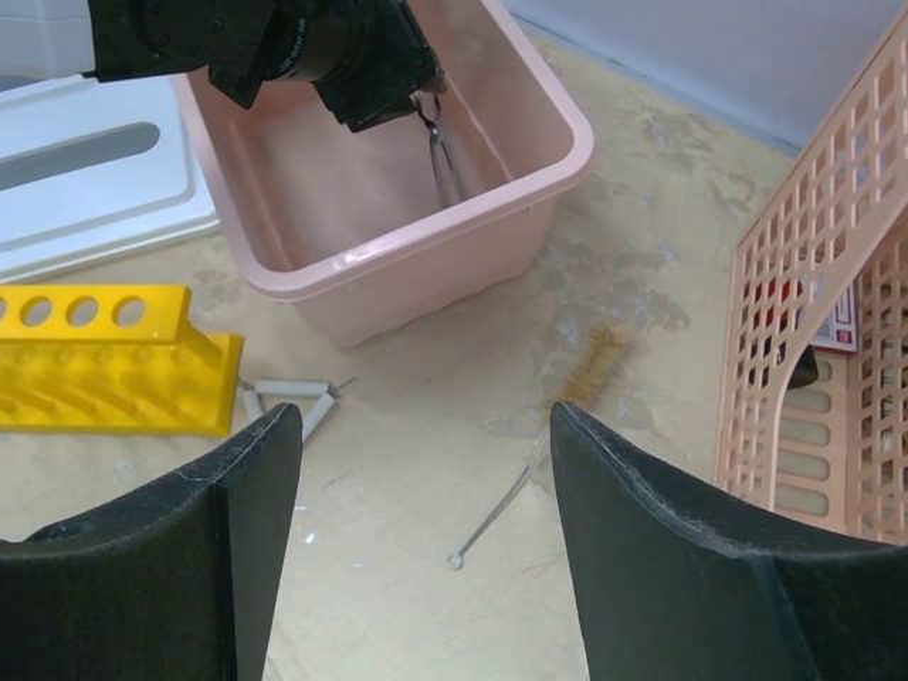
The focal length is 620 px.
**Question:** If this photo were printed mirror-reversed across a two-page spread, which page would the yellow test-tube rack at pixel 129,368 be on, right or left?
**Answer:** Right

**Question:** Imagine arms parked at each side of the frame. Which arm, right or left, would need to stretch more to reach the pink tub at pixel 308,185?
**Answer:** Right

